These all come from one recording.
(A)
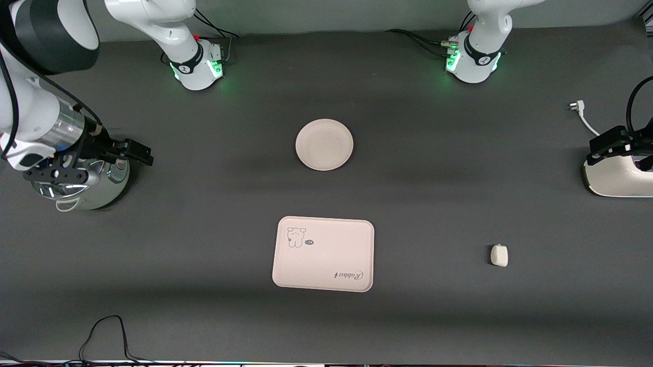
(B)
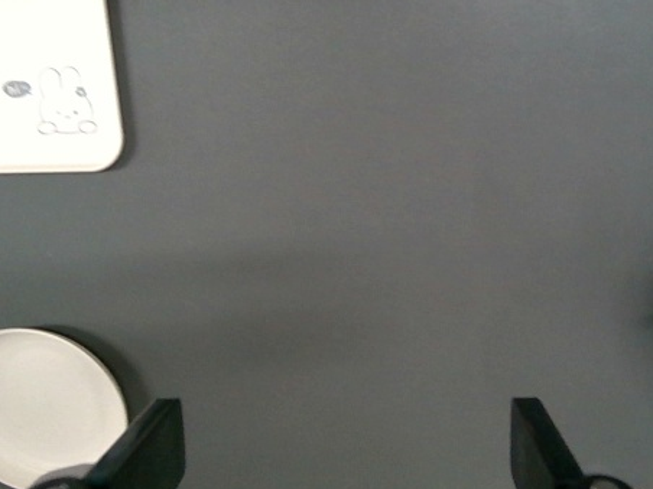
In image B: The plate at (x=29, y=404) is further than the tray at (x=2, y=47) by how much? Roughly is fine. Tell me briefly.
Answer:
Around 112 mm deeper.
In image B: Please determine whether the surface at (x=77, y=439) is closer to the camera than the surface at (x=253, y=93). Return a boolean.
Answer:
False
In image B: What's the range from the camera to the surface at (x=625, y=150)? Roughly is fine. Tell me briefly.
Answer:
489 mm from the camera.
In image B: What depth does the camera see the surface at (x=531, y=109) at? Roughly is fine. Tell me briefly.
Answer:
It's 491 mm away.
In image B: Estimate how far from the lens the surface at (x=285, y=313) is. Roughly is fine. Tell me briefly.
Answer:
The camera is 584 mm from the surface at (x=285, y=313).
